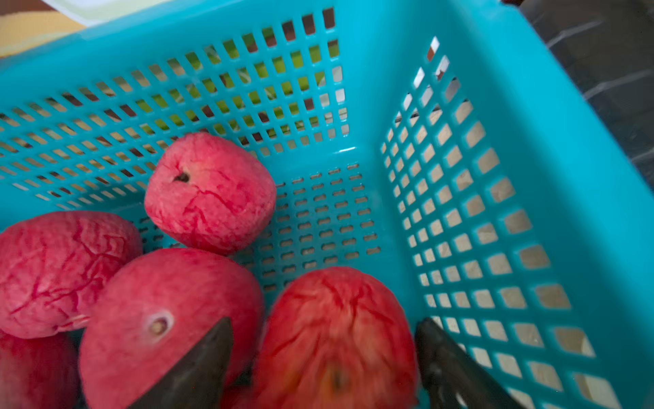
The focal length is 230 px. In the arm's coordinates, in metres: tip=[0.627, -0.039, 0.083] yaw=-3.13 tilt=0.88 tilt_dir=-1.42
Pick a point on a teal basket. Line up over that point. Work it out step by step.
Teal basket: at (378, 147)
Going straight down, the gripper lands at: (325, 331)
Offset right in the image ≈ 0.033 m
Offset up in the image ≈ 0.109 m
Image right, in the arm's axes = (cos(yaw), sin(yaw)) = (cos(-3.13), sin(-3.13)) = (-1.000, -0.012)
Image up, in the arm's axes = (-sin(yaw), cos(yaw)) = (0.012, -1.000)
Move = offset right · image right + offset up · image up = 0.033 · (-1.000, -0.012) + 0.109 · (0.012, -1.000) = (-0.032, -0.109) m
New position = tip + move = (0.627, -0.039) + (-0.032, -0.109) = (0.595, -0.148) m
Distance to move = √((-0.032)² + (-0.109)²) = 0.114 m
Lined up before the move (within 0.02 m)? 0.114 ≥ 0.02, so no
